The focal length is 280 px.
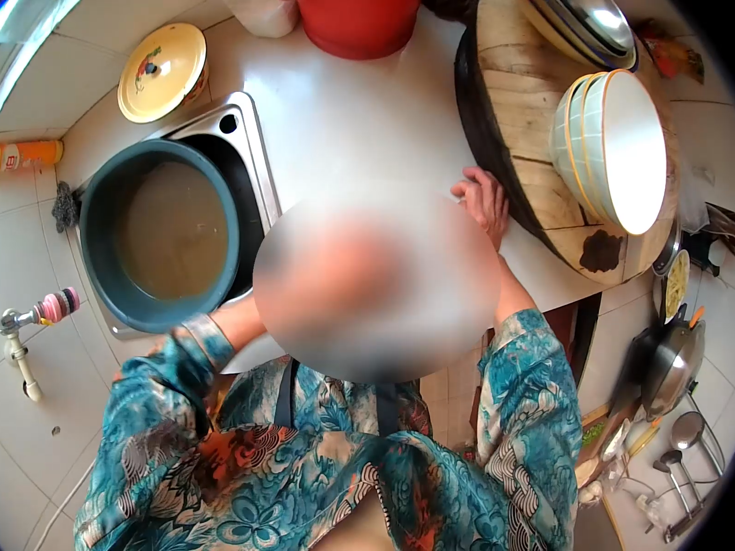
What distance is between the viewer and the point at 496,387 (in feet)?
0.898

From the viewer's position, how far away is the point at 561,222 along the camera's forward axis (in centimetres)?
26.9

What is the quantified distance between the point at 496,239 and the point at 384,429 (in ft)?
0.944

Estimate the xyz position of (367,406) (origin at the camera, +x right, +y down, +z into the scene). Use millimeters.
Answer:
(3, 177, 354)

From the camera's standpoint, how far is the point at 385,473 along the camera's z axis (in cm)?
19.4

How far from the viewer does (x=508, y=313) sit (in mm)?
312

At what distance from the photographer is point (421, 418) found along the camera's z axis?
0.412 meters

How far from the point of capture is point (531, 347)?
0.268 m

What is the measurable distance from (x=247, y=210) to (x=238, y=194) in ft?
0.101

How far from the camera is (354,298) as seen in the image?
380 millimetres

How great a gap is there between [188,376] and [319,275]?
8.05 inches

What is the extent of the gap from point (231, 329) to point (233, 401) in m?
0.164

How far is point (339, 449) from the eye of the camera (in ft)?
0.705

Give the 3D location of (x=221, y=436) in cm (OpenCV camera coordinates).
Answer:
(-12.1, 13.8, 18.8)

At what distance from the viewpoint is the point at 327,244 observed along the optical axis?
0.362 metres

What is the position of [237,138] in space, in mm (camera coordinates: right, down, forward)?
(-177, -193, 330)
